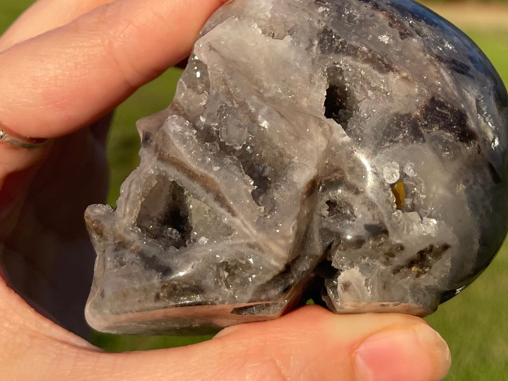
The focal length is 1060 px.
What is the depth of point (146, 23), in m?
0.210
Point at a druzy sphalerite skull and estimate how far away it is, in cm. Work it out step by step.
Pixel: (311, 168)
Edge pixels: (96, 268), (498, 78)
Apparent size = √((498 − 96)² + (268 − 78)²) = 445 px
Real size ≈ 7.8 cm
Depth = focal length × real size / apparent size = 1060 × 7.8 / 445 = 18.6 cm
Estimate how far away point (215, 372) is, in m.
0.178
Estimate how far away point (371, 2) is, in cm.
19.3
